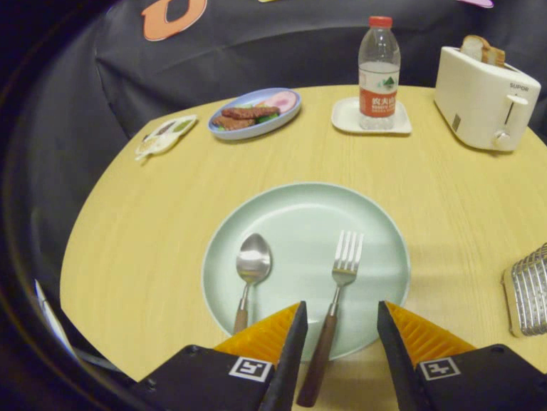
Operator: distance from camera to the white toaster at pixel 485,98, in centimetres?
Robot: 17.5
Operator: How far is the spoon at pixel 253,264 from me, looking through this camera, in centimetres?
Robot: 23.6
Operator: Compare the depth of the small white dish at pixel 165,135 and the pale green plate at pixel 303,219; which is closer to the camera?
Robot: pale green plate
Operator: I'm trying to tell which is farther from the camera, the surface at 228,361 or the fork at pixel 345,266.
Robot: fork at pixel 345,266
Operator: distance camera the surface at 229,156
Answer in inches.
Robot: 16.2
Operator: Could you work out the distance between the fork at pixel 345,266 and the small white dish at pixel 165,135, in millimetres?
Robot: 563
